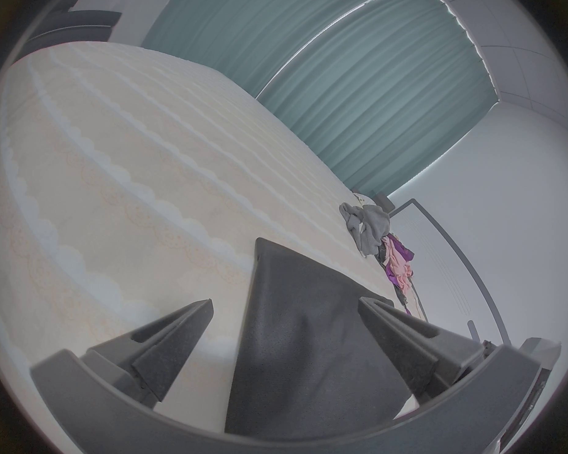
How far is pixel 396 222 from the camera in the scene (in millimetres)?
1318

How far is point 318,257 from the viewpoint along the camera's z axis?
24.9cm

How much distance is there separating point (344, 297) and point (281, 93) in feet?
5.21

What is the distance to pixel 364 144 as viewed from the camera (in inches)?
52.74

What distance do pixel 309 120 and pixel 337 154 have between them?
0.43 m

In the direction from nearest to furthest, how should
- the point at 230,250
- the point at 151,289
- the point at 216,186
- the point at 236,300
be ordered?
the point at 151,289, the point at 236,300, the point at 230,250, the point at 216,186

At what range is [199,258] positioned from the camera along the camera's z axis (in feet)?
0.38

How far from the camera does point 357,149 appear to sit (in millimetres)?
1386

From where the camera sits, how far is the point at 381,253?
57.7 centimetres

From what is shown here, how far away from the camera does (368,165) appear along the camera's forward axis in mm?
1469

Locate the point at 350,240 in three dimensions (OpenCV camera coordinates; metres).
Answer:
(0.186, 0.039, 0.427)

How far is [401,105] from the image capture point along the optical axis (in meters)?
1.02

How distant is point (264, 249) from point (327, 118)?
1.53 meters

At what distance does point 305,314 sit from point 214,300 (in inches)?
3.19

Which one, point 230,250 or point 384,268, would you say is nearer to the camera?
point 230,250

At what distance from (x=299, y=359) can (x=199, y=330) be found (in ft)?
0.26

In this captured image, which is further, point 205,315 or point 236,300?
point 236,300

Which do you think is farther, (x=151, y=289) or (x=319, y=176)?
(x=319, y=176)

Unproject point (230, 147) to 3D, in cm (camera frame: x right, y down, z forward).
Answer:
(-9.3, -13.9, 25.3)

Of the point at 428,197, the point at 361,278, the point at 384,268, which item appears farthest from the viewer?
the point at 428,197

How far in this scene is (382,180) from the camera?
1.55 meters

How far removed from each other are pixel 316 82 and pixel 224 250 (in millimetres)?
1588

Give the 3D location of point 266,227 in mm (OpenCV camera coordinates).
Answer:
(-22, 0, 200)
